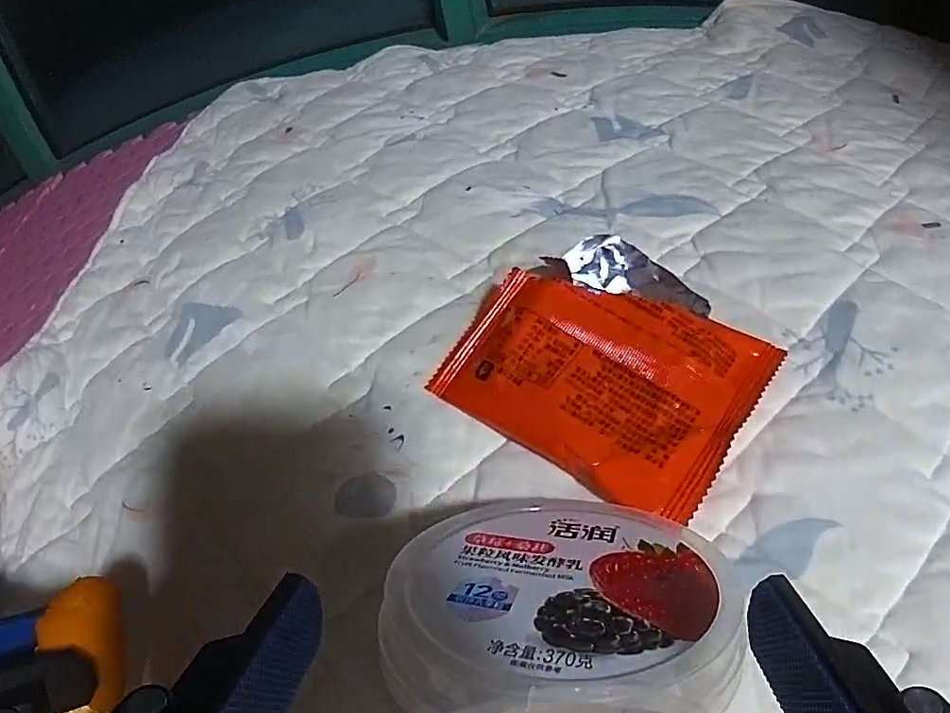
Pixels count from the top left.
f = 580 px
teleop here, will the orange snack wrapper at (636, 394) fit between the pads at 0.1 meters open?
yes
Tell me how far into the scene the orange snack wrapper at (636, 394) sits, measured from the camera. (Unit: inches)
Close to 7.8 inches.
